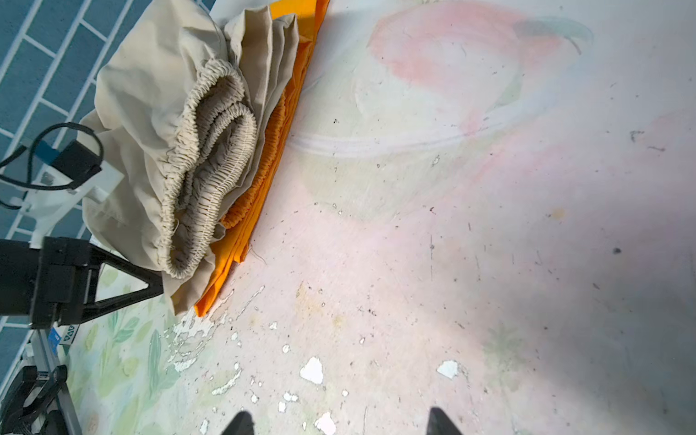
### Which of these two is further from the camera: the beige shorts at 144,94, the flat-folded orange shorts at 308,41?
flat-folded orange shorts

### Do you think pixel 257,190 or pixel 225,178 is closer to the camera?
pixel 225,178

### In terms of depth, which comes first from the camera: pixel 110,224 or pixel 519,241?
pixel 519,241

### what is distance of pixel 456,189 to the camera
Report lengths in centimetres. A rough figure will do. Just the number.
22

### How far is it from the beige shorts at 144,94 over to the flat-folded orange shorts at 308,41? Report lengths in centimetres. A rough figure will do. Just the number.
18

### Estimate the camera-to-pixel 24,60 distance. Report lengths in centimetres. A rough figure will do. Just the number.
43

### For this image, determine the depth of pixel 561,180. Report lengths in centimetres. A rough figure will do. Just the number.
19

